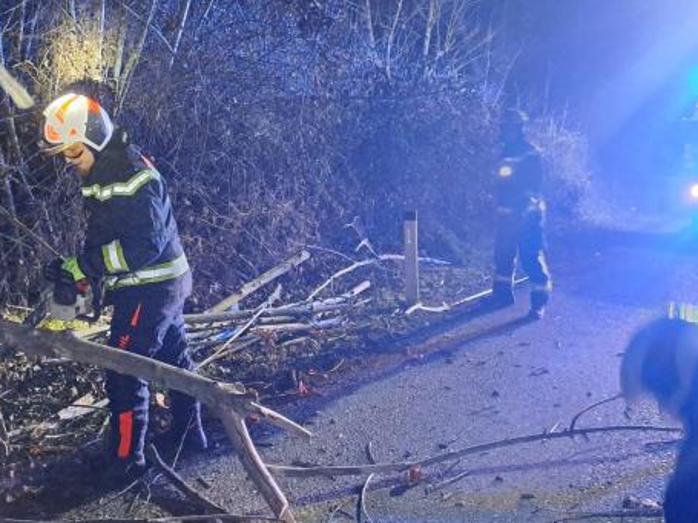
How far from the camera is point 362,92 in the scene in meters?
10.4

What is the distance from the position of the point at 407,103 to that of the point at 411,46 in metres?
1.85

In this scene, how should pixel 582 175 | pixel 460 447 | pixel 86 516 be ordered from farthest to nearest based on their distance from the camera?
pixel 582 175 > pixel 460 447 > pixel 86 516

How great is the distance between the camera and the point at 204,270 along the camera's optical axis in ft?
24.8

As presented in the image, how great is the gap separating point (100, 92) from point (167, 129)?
0.87 m

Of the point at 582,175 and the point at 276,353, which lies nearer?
the point at 276,353

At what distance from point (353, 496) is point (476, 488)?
2.32 ft

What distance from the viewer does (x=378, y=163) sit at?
10.6 meters

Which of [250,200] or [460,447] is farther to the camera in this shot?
[250,200]

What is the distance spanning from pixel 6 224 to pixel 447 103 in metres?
7.57

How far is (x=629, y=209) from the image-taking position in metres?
14.5

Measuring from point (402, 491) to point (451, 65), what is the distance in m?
10.2

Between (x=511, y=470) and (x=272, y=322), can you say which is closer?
(x=511, y=470)

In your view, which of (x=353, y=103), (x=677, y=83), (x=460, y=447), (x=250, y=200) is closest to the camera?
(x=460, y=447)

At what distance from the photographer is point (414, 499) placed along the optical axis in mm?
3871

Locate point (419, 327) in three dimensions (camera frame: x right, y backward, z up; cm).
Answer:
(72, -708, -67)

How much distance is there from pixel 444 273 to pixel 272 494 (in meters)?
6.15

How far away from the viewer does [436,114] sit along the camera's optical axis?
1138 cm

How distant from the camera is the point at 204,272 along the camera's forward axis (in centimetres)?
755

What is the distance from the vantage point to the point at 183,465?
431 cm

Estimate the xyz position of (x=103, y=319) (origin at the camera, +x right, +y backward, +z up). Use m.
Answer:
(-2.16, -6.11, -0.51)

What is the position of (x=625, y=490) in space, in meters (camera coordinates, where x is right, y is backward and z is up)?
(1.55, -3.89, -1.28)

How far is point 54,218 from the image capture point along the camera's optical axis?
21.0 feet
